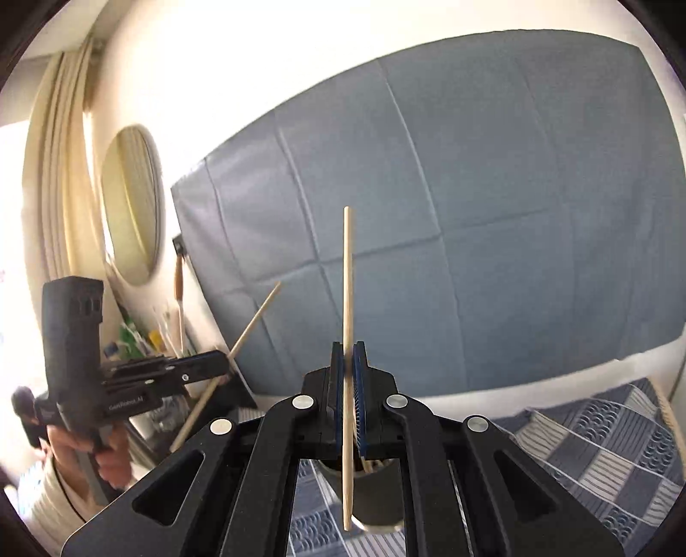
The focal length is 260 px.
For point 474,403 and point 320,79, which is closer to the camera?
point 320,79

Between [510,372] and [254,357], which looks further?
[254,357]

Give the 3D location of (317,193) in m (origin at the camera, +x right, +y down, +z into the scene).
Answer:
(-0.041, -0.153, 0.420)

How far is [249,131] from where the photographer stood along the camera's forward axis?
426mm

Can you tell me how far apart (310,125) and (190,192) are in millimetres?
356

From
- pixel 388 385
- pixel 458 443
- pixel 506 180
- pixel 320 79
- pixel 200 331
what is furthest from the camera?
pixel 200 331

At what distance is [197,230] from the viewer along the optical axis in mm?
567

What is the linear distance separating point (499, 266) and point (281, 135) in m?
0.425

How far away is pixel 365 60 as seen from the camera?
0.307 meters

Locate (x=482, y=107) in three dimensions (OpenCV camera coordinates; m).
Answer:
(0.202, -0.256, 0.275)

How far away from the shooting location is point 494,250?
341 millimetres

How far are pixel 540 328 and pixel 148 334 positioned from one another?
1151 millimetres

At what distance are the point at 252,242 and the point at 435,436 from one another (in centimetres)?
50.7

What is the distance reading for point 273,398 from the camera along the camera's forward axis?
2.160 ft

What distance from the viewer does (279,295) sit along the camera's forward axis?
1.717 feet

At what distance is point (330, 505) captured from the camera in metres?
0.299

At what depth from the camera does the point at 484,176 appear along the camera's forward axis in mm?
313
